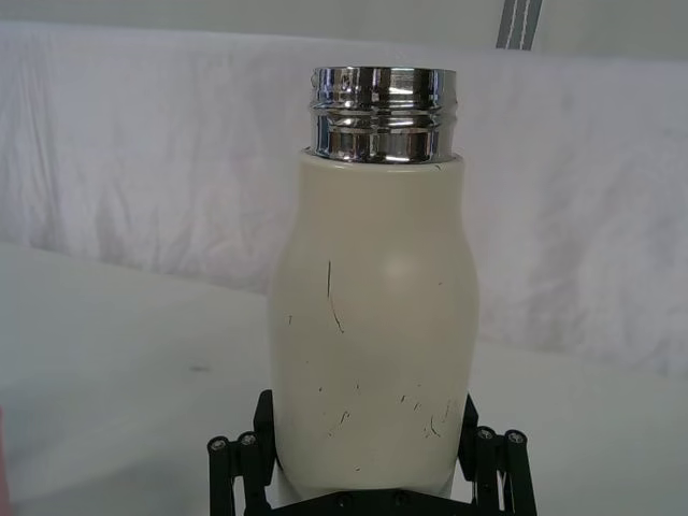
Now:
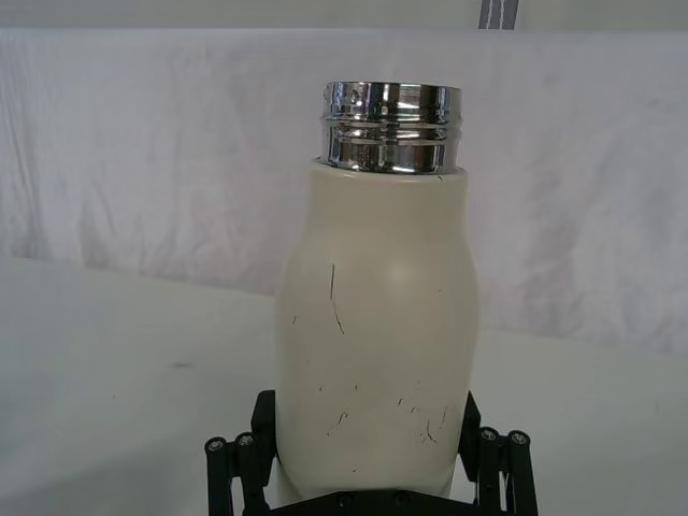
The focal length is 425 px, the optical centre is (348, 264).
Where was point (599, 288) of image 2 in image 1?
[601, 308]
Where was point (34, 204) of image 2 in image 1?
[53, 196]
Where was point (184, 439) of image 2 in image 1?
[196, 444]
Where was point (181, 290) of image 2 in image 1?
[193, 290]
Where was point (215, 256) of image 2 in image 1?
[227, 256]
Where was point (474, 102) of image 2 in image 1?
[488, 121]
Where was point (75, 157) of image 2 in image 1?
[94, 153]
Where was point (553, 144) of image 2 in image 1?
[563, 166]
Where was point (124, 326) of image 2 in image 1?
[139, 325]
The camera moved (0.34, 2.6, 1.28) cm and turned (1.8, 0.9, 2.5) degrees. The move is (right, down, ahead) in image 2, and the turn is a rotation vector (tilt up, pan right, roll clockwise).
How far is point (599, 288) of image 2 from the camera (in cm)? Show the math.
Match in image 1: (601, 308)
Lens distortion: small
Corrected for the turn = (601, 308) rotated by (-1.8, -0.9, -2.5) degrees = (595, 310)
Parallax in y = 310 - 288 = 22 px
Pixels from centre = 310 - 264 = 46 px
Depth = (focal length · move down - pixels from centre · move ahead) / parallax = (425 · 2.6 - 46 · 1.28) / 22 = (1105 - 58.88) / 22 = 1046.12 / 22 = 47.6 cm
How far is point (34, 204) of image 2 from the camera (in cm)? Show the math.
Match in image 1: (53, 196)
Lens distortion: small
Corrected for the turn = (53, 196) rotated by (-1.8, -0.9, -2.5) degrees = (42, 222)
Parallax in y = 222 - 204 = 18 px
Pixels from centre = 222 - 264 = -42 px
Depth = (focal length · move down - pixels from centre · move ahead) / parallax = (425 · 2.6 - (-42) · 1.28) / 18 = (1105 - (-53.76)) / 18 = 1158.76 / 18 = 64.4 cm
